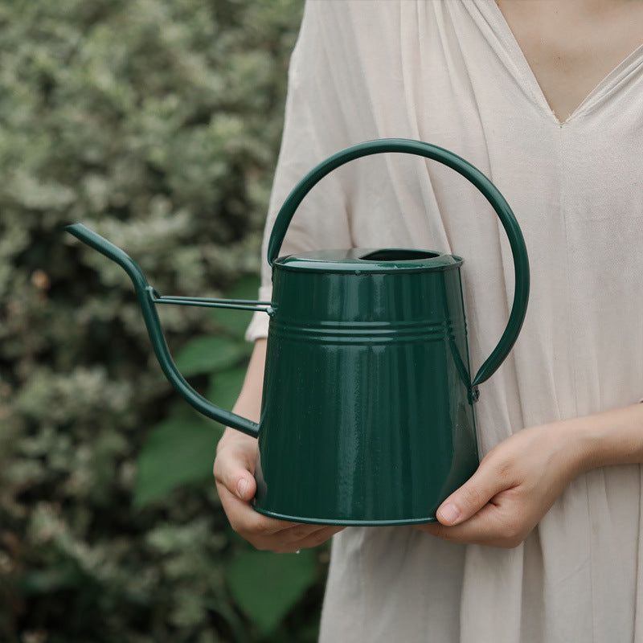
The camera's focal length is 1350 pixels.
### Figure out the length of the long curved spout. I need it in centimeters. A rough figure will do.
22 centimeters

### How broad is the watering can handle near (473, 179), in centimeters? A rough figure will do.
18 centimeters

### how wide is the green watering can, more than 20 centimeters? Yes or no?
yes

